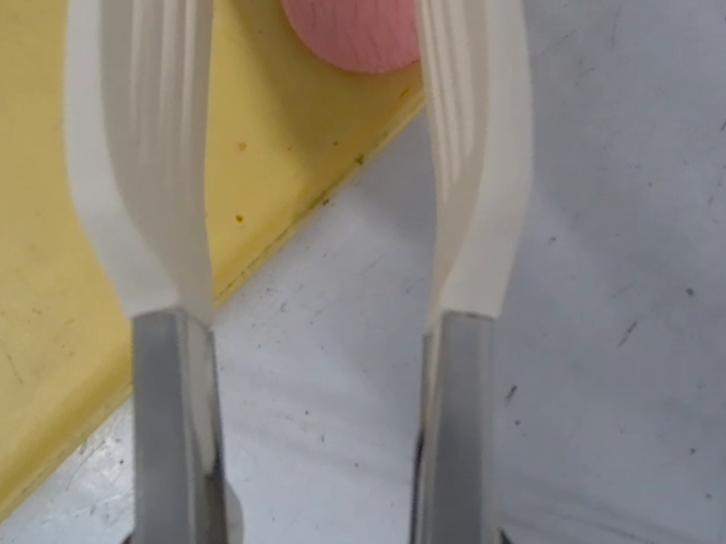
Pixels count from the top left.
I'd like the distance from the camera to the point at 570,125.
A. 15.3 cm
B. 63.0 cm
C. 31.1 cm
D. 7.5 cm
A
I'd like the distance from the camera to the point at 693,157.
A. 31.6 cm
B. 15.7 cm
B
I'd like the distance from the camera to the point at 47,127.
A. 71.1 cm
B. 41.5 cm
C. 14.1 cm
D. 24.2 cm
C
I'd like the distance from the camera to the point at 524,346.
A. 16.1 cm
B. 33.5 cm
A
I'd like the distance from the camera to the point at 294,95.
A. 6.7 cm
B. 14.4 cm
B
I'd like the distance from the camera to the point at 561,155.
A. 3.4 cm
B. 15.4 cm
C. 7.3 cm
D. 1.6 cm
B
